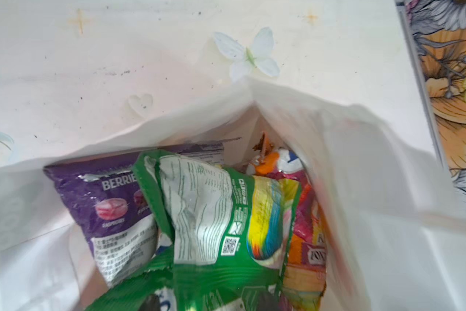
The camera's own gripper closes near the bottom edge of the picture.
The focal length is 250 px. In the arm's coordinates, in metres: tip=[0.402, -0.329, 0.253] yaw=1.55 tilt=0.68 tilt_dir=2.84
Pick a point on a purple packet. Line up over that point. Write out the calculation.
Purple packet: at (111, 204)
Spot straight below the gripper: (193, 286)
Error right in the image ≈ -0.044 m
Error up in the image ≈ 0.039 m
Image right, in the arm's axes = (cos(yaw), sin(yaw)) = (cos(1.55), sin(1.55)) = (0.021, 1.000)
Image up, in the arm's axes = (-sin(yaw), cos(yaw)) = (-1.000, 0.021)
Move = error right × image right + error up × image up = -0.044 × (0.021, 1.000) + 0.039 × (-1.000, 0.021) = (-0.040, -0.043) m
Target = tip + move = (0.402, -0.329) + (-0.040, -0.043) = (0.362, -0.372) m
Distance to move = √((-0.040)² + (-0.043)²) = 0.059 m
Lined up already (within 0.02 m)? 0.059 ≥ 0.02, so no
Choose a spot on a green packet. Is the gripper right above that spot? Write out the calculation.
Green packet: at (210, 215)
Spot straight below the gripper: (193, 286)
Error right in the image ≈ 0.009 m
Error up in the image ≈ 0.034 m
Image right, in the arm's axes = (cos(yaw), sin(yaw)) = (cos(1.55), sin(1.55)) = (0.021, 1.000)
Image up, in the arm's axes = (-sin(yaw), cos(yaw)) = (-1.000, 0.021)
Move = error right × image right + error up × image up = 0.009 × (0.021, 1.000) + 0.034 × (-1.000, 0.021) = (-0.034, 0.010) m
Target = tip + move = (0.402, -0.329) + (-0.034, 0.010) = (0.368, -0.319) m
Distance to move = √((-0.034)² + 0.010²) = 0.035 m
Lined up (within 0.02 m)? 0.035 ≥ 0.02, so no
